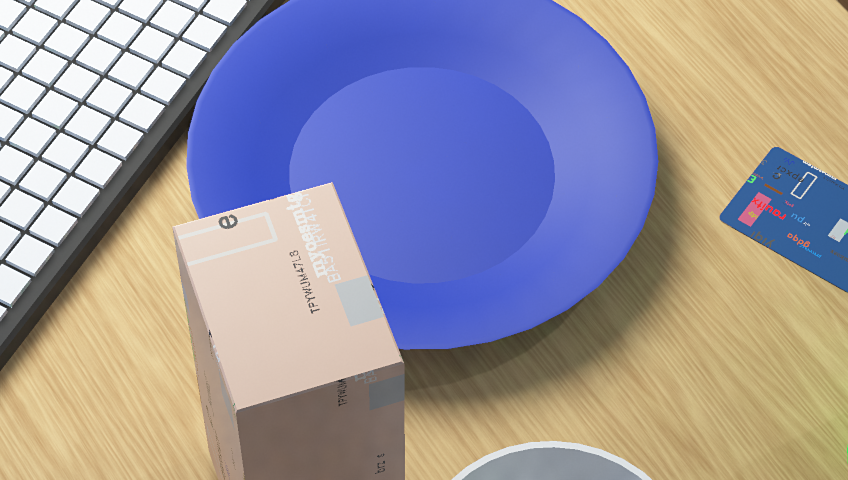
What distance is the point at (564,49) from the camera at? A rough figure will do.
1084mm
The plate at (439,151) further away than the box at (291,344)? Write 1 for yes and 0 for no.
1
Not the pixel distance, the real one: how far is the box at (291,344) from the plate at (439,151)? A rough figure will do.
284mm
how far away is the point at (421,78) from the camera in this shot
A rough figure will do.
1090mm
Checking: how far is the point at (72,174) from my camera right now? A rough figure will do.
1044mm
